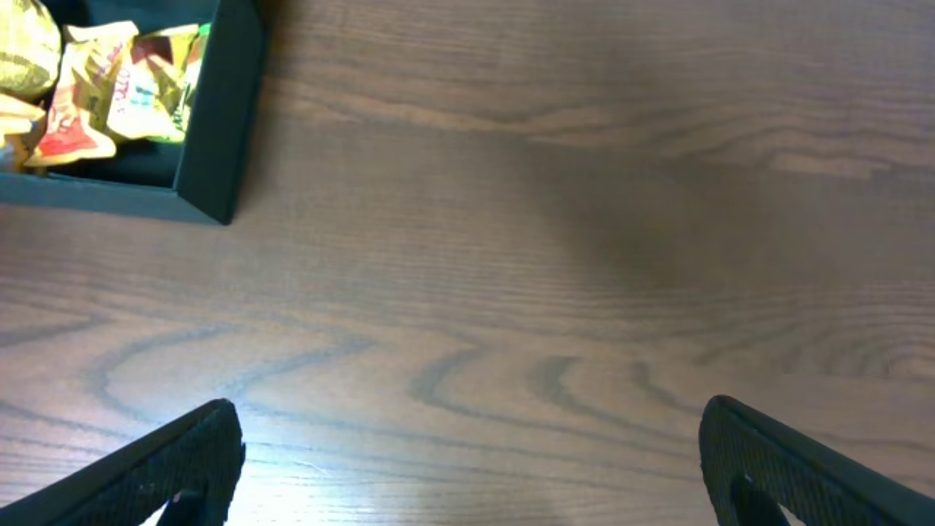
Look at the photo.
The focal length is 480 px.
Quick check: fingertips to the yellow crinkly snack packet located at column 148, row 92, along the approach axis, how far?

0.292 m from the fingertips.

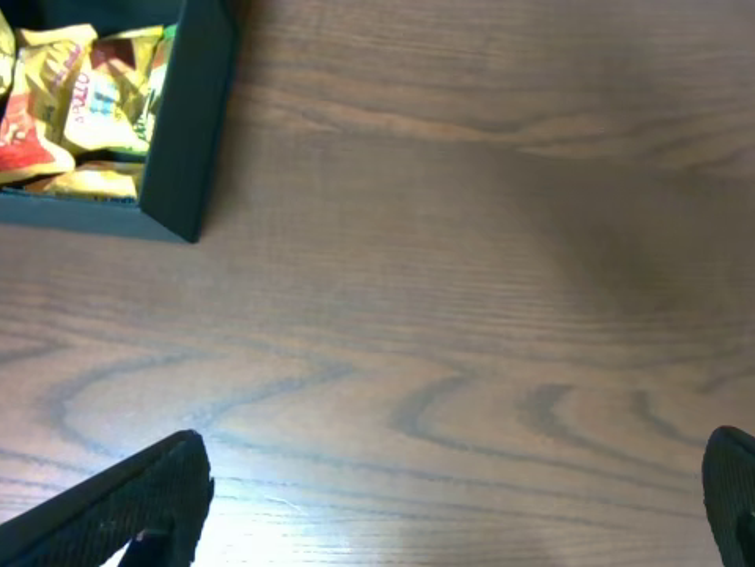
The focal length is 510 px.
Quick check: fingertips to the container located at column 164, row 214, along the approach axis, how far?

0.234 m from the fingertips.

